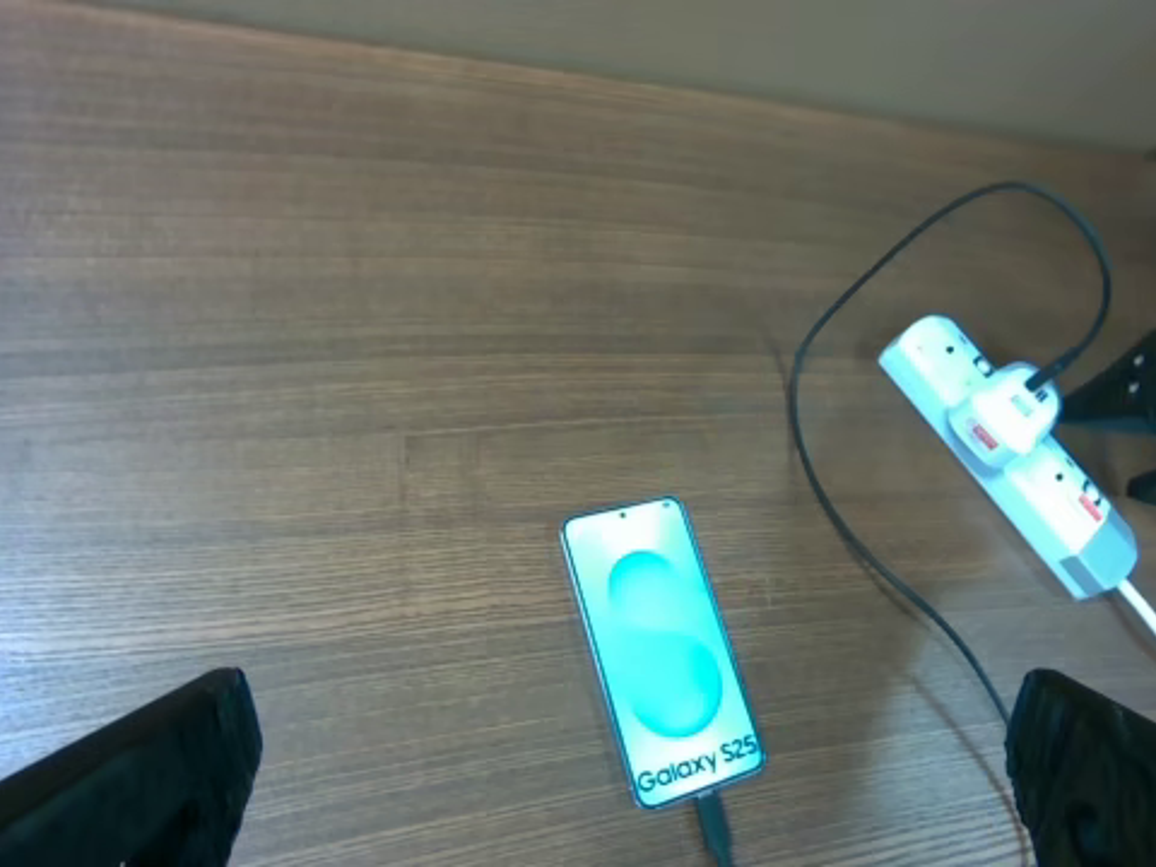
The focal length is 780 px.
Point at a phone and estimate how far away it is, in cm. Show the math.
Position in the image: (680, 714)
Edge pixels: (616, 509), (704, 792)
Size in the image = √((704 - 616)² + (792 - 509)²) = 296 px
True size ≈ 14.6 cm
Distance from the camera = focal length × true size / size in the image = 780 × 14.6 / 296 = 38.5 cm
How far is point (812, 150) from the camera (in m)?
0.604
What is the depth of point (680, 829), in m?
0.369
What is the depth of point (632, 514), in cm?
42.2
